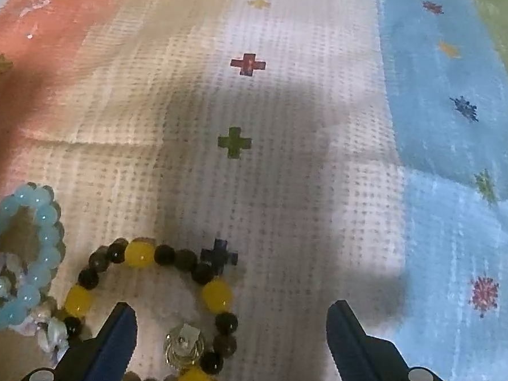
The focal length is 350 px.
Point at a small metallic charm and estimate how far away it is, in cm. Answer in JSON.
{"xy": [184, 344], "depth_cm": 14.2}
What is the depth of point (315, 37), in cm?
19.5
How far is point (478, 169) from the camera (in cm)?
16.5
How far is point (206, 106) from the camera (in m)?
0.178
